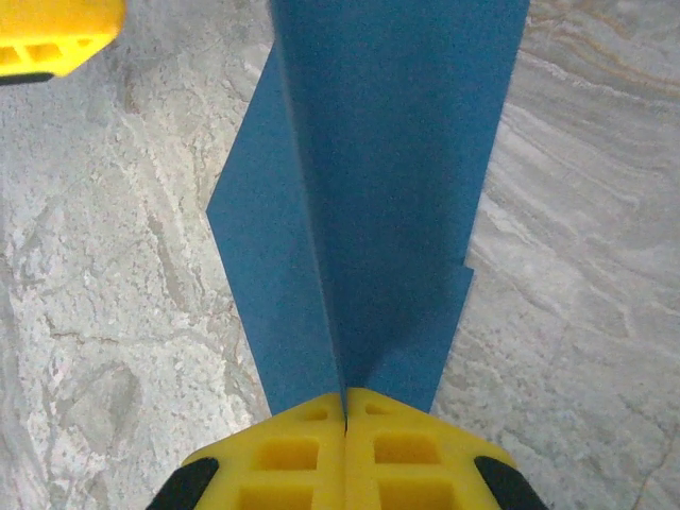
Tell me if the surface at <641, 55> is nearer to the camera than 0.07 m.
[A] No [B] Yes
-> A
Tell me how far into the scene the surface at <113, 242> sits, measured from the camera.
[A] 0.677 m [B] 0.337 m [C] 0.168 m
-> C
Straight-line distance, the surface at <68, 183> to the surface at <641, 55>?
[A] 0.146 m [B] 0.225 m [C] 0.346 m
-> B
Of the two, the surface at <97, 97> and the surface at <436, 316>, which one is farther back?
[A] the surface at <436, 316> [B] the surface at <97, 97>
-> B
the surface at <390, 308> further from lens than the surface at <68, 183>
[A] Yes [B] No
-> B
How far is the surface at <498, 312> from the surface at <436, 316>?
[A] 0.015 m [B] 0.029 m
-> A
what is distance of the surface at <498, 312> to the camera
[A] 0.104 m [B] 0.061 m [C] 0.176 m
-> A
